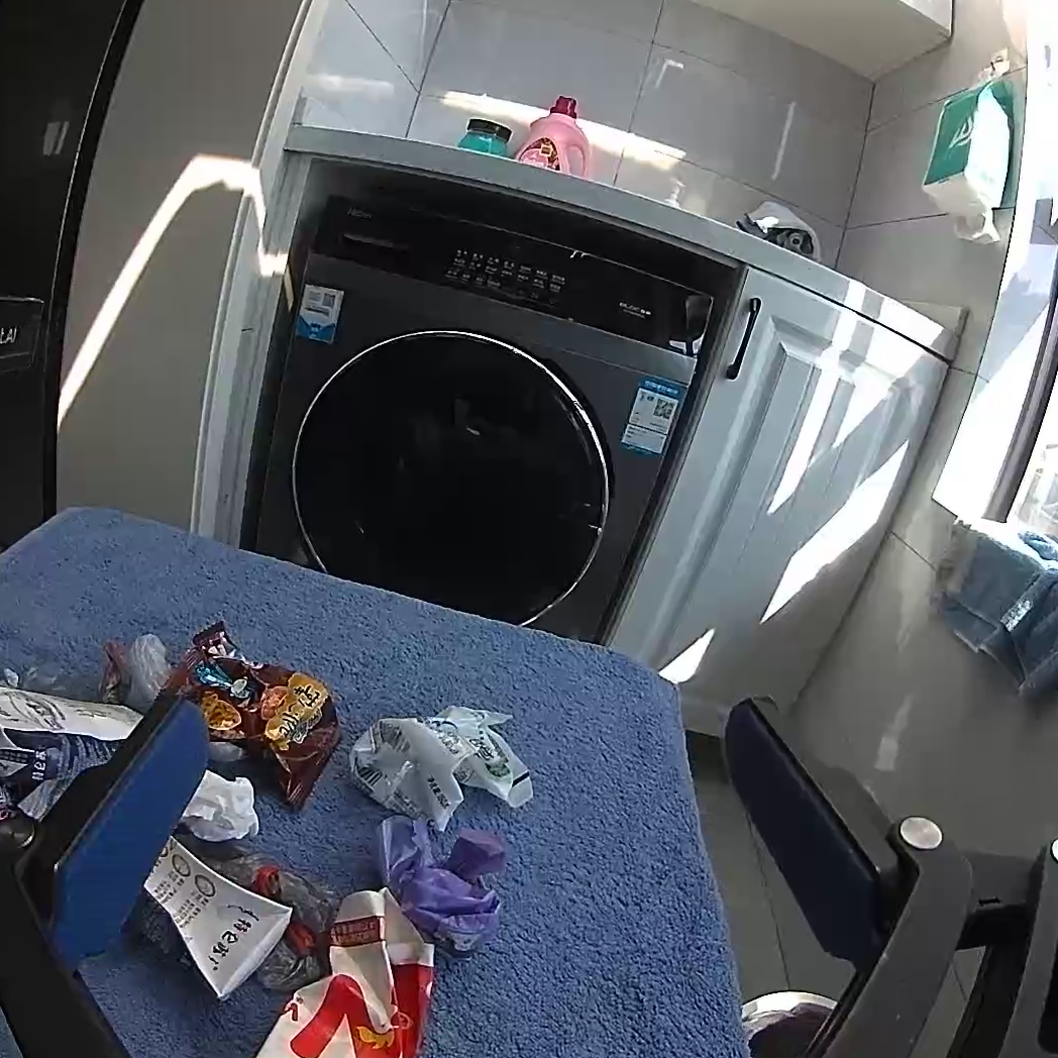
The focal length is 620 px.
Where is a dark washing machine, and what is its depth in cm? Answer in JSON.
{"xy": [479, 412], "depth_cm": 86.6}
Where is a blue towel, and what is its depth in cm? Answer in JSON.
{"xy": [597, 1014], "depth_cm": 23.5}
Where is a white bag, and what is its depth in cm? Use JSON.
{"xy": [333, 1023], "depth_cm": 19.4}
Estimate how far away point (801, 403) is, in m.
0.838
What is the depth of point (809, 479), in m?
0.878
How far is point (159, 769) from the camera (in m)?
0.087
